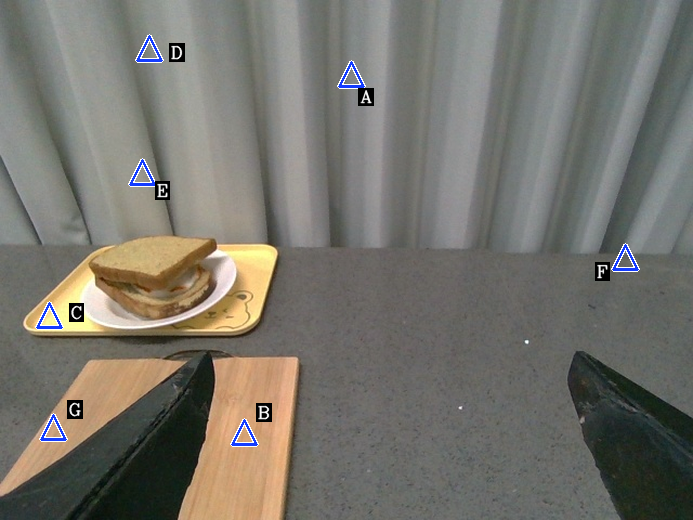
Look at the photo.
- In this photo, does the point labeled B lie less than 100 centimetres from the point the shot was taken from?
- Yes
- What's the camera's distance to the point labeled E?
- It's 68.4 centimetres away.
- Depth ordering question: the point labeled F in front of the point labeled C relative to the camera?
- No
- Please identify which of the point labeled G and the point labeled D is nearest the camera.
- Looks like the point labeled G.
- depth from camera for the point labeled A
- Depth: 64.7 centimetres.
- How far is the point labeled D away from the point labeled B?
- They're about 54.5 centimetres apart.
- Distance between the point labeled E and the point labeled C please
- Somewhere around 25.2 centimetres.
